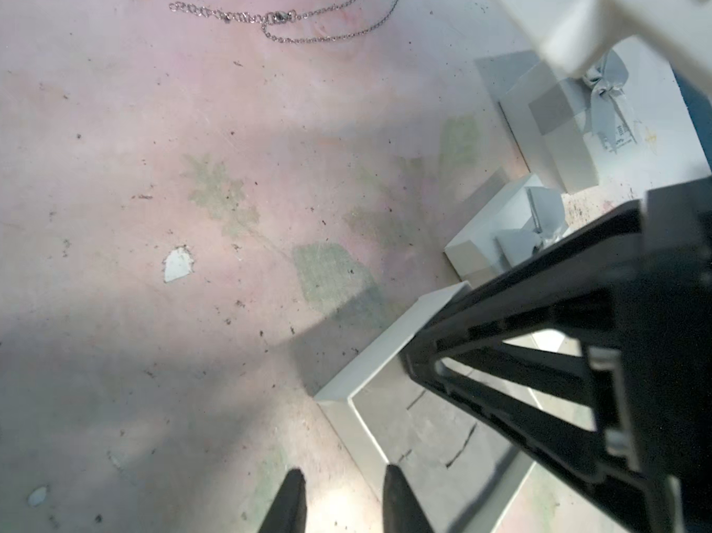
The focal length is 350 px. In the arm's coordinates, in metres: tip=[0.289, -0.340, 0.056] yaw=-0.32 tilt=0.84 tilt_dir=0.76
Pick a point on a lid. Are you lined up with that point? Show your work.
Lid: at (478, 247)
Going straight down, the gripper lands at: (293, 444)
Offset right in the picture ≈ 0.081 m
Offset up in the picture ≈ 0.076 m
Picture right, in the arm's axes = (cos(yaw), sin(yaw)) = (cos(-0.32), sin(-0.32)) = (0.949, -0.315)
Picture up, in the arm's axes = (-sin(yaw), cos(yaw)) = (0.315, 0.949)
Move = offset right · picture right + offset up · picture up = 0.081 · (0.949, -0.315) + 0.076 · (0.315, 0.949) = (0.101, 0.047) m
New position = tip + move = (0.289, -0.340) + (0.101, 0.047) = (0.390, -0.293) m
Distance to move = √(0.101² + 0.047²) = 0.111 m
Lined up (within 0.02 m)? 0.111 ≥ 0.02, so no
